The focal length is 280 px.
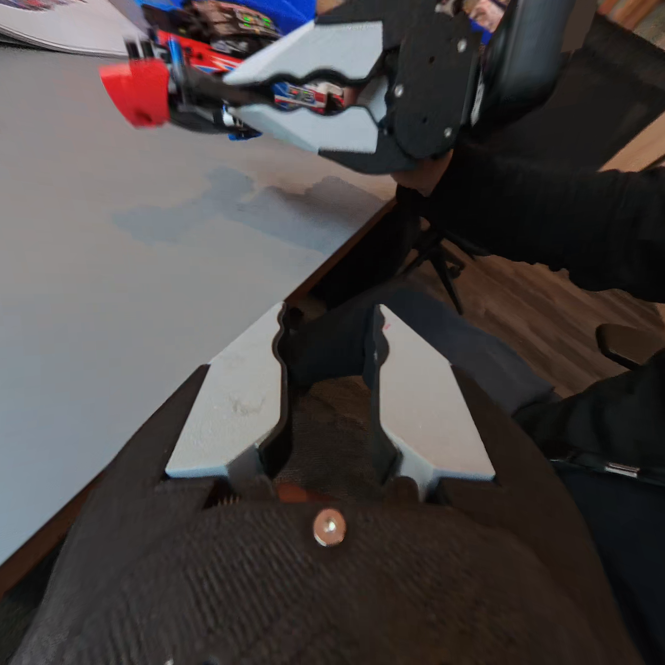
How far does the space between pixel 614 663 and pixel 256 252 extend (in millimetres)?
230

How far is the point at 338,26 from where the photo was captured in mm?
163

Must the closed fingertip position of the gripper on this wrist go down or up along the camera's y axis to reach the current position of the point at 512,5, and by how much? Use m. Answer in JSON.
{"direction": "up", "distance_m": 0.119}

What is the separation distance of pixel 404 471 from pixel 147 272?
0.18 m

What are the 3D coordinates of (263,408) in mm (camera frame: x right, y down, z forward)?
(-19, 21, 77)

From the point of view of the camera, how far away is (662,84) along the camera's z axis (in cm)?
86.4

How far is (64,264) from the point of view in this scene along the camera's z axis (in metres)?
0.16

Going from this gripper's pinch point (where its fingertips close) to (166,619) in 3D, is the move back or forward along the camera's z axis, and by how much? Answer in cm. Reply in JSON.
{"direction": "back", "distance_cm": 11.2}

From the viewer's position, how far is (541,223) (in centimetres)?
28.8

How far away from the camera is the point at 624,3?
228.2cm

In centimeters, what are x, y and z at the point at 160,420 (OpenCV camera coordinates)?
(-4.5, 2.3, 7.4)

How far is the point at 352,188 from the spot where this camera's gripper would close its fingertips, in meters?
0.24

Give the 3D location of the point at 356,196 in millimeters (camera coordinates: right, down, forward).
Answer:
(28, -156, 322)

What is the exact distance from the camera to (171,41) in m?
0.14

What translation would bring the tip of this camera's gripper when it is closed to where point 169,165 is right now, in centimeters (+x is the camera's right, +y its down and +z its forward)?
(-13.5, -12.4, 7.9)

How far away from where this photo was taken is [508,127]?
1.05 meters

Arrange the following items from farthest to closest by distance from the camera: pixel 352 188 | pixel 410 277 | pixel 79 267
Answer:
1. pixel 410 277
2. pixel 352 188
3. pixel 79 267

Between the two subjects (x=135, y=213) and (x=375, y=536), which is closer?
(x=375, y=536)

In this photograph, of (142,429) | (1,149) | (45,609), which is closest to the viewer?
(45,609)

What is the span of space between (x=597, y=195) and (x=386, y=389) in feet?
1.13

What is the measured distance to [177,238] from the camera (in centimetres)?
19.5

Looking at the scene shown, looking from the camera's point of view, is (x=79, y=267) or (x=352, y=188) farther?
(x=352, y=188)

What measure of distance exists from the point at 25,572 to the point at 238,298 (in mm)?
148

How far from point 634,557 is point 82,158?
43.9 cm

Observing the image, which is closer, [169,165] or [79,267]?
[79,267]

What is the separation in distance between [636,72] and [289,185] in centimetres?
135.5

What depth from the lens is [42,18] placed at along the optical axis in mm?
273
